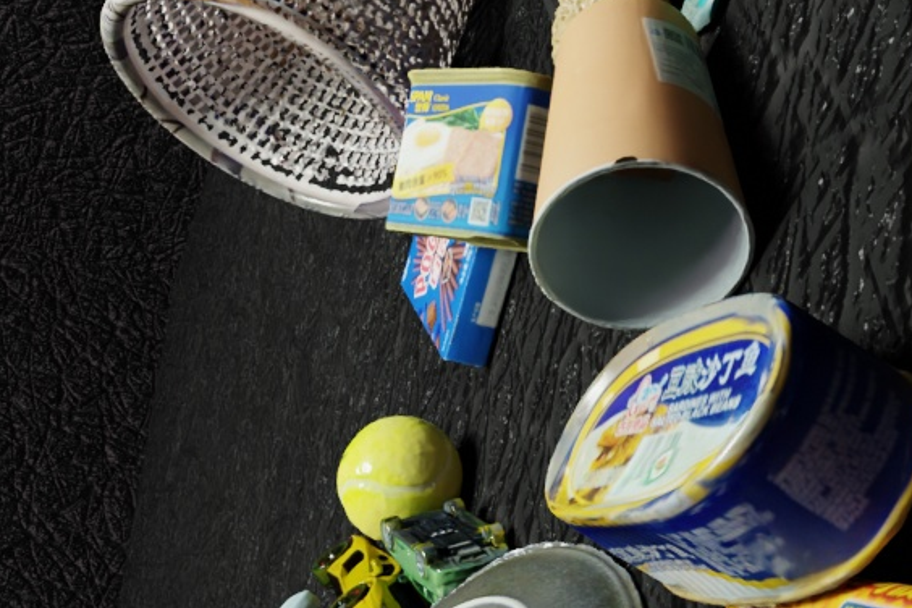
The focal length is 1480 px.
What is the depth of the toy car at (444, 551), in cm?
70.8
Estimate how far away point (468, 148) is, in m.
0.718
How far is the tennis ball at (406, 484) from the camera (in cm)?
78.2
